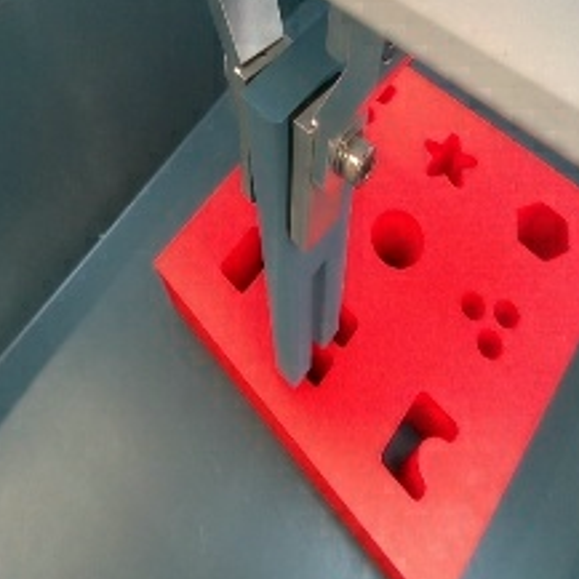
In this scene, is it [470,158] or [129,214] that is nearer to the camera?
[470,158]

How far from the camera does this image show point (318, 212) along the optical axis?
0.14m

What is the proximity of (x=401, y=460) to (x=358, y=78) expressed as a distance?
0.21 meters

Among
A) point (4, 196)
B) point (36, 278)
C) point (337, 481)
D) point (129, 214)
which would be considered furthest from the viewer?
point (129, 214)

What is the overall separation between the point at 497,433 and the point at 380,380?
0.07m

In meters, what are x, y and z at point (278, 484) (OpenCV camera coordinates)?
(-0.007, 0.097, 0.277)

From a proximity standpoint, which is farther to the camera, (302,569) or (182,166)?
(182,166)

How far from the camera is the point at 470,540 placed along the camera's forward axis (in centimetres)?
21.8

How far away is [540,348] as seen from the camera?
25.3cm

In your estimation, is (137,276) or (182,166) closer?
(137,276)

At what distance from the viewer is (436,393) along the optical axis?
245 millimetres

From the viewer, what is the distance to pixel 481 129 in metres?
0.31

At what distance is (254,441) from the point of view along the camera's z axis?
0.942ft

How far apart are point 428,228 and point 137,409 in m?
0.23

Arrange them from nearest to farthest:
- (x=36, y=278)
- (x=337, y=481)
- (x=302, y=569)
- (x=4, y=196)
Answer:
(x=337, y=481)
(x=302, y=569)
(x=4, y=196)
(x=36, y=278)

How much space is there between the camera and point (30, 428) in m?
0.29

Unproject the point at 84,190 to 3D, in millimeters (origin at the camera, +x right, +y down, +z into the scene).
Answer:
(-165, -60, 324)

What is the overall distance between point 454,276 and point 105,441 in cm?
25.2

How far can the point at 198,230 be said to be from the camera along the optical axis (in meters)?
0.29

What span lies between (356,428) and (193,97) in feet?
0.88

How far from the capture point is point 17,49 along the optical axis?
0.26 meters

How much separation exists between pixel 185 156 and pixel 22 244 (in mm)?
146

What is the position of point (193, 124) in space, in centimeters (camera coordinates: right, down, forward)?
(-9.1, -11.7, 38.7)
